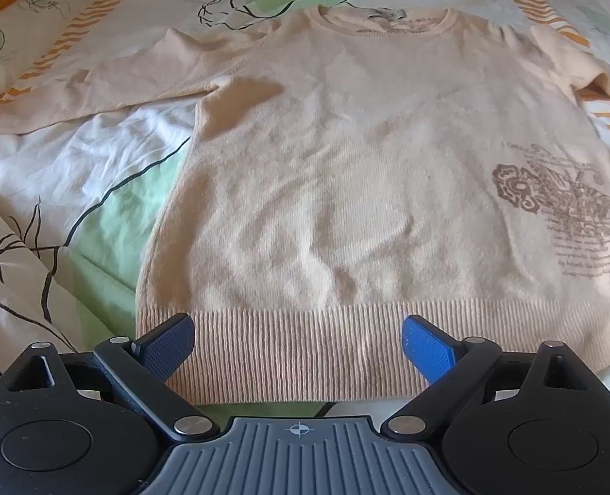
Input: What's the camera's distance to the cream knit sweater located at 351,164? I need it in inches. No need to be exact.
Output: 10 in
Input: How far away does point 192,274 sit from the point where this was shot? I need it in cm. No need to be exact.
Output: 21 cm
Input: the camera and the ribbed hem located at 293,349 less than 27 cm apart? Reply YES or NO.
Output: YES
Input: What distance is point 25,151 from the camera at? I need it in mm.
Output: 292 mm
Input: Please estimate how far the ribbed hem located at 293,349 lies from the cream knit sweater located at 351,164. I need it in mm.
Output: 131 mm
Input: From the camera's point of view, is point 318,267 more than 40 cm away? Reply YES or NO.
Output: NO
